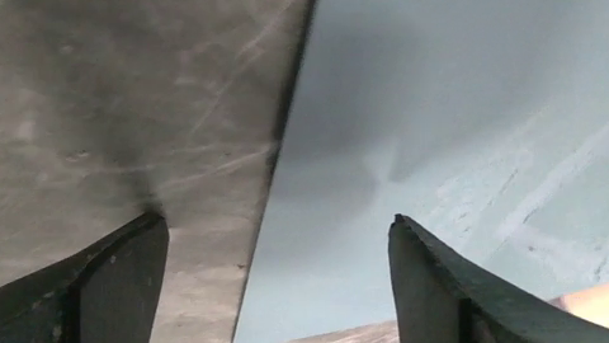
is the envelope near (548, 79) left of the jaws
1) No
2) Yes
1
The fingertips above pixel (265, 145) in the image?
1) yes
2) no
2
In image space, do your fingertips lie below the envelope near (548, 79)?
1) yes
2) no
1
